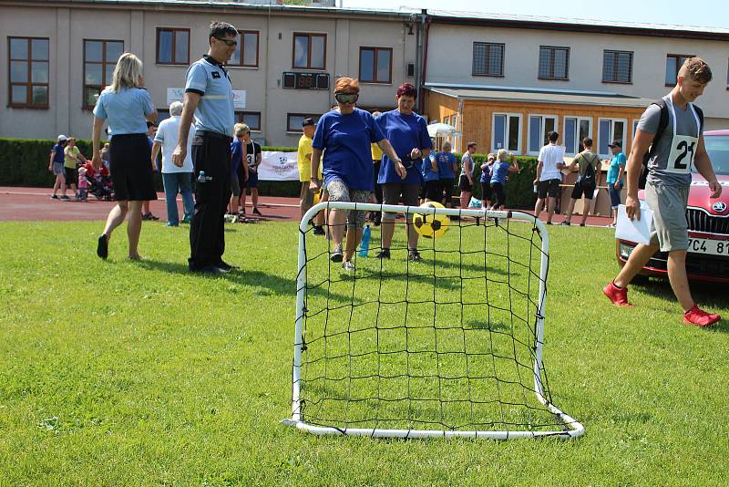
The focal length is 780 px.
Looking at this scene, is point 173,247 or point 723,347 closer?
point 723,347

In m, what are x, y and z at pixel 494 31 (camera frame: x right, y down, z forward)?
(6.00, -9.80, 36.06)

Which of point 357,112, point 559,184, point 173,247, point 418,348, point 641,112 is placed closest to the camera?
point 418,348

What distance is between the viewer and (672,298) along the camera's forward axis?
759 centimetres

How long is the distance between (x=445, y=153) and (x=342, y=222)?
21.8 ft

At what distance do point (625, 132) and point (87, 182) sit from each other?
839 inches

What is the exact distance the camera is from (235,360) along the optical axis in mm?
4680

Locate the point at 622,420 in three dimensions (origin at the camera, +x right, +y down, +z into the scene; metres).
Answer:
(1.30, 0.89, 3.93)

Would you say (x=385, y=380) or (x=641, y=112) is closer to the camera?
(x=385, y=380)

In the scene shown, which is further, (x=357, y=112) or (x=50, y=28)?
(x=50, y=28)

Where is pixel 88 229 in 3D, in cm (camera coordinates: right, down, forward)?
(-423, -22, 1197)

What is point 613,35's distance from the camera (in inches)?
1453

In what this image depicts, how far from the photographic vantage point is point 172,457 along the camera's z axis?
3.25 m

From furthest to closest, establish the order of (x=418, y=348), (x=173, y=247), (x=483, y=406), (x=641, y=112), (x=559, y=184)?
(x=641, y=112), (x=559, y=184), (x=173, y=247), (x=418, y=348), (x=483, y=406)

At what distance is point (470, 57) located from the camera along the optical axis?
3628 centimetres

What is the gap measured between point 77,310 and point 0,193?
67.1 ft

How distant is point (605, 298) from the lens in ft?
24.2

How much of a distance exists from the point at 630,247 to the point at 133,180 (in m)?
5.14

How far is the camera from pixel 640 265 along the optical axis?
6875 mm

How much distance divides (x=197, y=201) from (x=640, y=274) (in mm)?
4509

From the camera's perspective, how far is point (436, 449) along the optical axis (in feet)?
11.3

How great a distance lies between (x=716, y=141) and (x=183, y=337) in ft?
21.6

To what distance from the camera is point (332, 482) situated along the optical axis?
3064 mm
